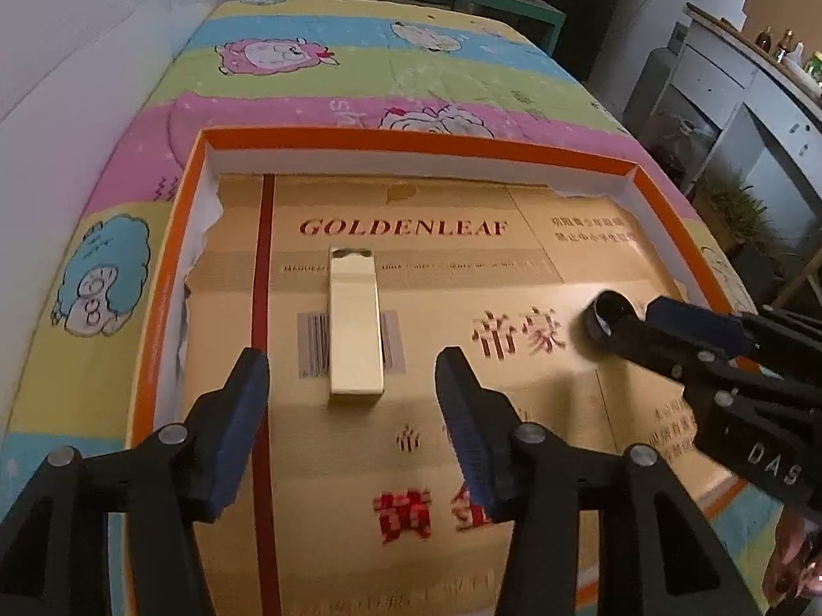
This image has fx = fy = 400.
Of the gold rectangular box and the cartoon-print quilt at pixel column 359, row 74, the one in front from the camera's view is the gold rectangular box.
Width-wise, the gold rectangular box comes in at 1.8 centimetres.
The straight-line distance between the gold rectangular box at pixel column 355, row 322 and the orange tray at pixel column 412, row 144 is 12.1 centimetres.
